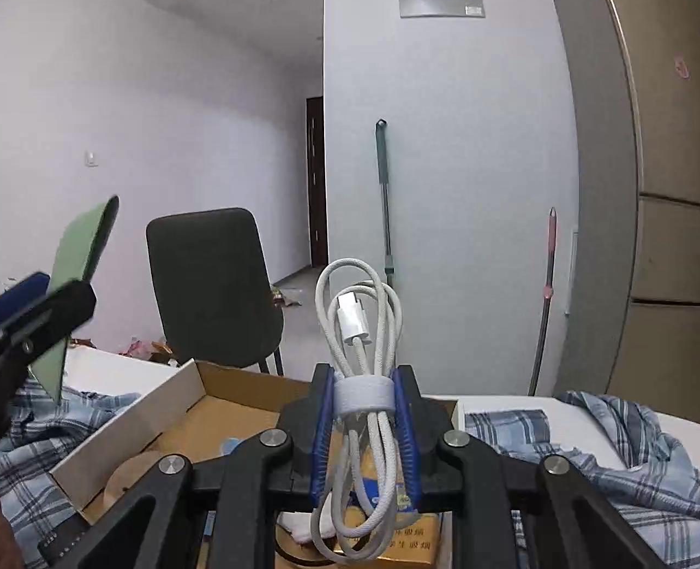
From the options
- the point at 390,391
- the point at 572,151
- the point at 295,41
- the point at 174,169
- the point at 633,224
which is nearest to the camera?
the point at 390,391

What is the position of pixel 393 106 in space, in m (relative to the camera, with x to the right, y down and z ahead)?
(0.156, -0.658, 1.113)

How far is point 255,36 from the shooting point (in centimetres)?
235.9

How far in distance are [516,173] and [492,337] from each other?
628 millimetres

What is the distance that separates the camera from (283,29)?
228.1 cm

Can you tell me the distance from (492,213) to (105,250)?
1.93 m

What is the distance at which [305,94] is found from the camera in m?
3.78

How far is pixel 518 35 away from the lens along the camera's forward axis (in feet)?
2.88

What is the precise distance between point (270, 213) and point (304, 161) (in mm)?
1101

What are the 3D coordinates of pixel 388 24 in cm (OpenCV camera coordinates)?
(14.2, -101.9, 101.8)

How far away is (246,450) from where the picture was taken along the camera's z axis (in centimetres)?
7.3

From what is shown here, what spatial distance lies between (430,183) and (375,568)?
3.851 ft

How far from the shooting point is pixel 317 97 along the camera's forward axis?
3.74 m

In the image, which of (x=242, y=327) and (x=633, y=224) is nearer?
(x=633, y=224)

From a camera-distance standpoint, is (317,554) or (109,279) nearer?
(317,554)

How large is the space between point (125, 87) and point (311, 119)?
2740mm

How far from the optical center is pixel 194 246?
89.8cm

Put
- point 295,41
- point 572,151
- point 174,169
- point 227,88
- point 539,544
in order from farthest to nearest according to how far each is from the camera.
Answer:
point 295,41, point 227,88, point 174,169, point 572,151, point 539,544

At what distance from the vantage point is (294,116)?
11.821 ft

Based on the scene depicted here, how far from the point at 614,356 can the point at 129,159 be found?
241.3cm

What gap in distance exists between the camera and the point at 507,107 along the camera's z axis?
98.5 centimetres

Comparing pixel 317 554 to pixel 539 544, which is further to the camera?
pixel 317 554

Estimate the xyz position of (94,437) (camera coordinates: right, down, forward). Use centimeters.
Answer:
(-18.8, 11.0, 17.2)
